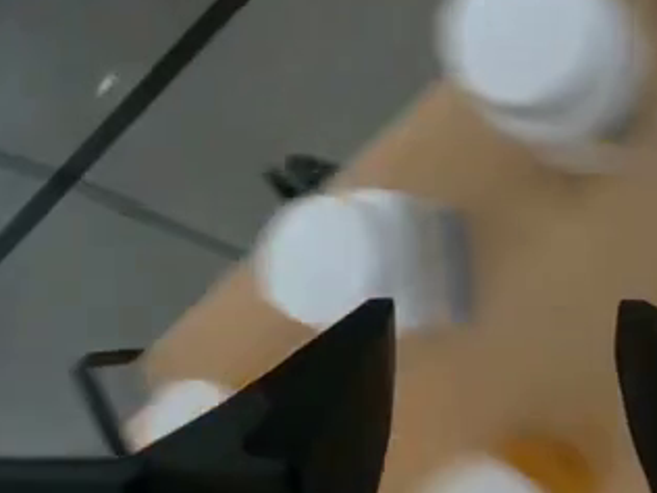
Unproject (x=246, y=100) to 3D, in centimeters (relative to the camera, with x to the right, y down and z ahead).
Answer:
(-18.2, -33.6, 159.9)

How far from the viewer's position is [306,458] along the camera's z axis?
6.2cm

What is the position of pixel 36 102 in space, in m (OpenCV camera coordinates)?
(-0.776, -0.392, 1.978)

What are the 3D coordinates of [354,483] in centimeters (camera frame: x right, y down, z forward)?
(0.3, 2.7, 8.0)

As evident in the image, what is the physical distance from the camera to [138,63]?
179.1 centimetres

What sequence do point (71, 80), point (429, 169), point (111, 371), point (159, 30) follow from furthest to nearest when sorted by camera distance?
point (71, 80) → point (159, 30) → point (111, 371) → point (429, 169)

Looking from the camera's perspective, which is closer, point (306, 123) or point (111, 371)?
point (111, 371)

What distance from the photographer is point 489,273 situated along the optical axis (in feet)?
0.839

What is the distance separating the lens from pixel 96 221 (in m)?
1.823

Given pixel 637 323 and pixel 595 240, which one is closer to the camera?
pixel 637 323

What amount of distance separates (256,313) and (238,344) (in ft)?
0.056

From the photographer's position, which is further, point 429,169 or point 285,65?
point 285,65

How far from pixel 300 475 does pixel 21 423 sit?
2.044 meters

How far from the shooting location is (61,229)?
1.888m

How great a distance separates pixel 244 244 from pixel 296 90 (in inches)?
14.28

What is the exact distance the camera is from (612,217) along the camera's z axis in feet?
0.760

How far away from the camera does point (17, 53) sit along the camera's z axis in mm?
2034

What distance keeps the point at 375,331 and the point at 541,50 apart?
10.0cm

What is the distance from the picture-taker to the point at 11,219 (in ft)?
6.527

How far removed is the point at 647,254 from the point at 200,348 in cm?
20.3

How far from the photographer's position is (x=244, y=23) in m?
1.620

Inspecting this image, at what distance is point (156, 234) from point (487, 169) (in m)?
1.527

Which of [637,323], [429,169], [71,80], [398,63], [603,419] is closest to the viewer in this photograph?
[637,323]
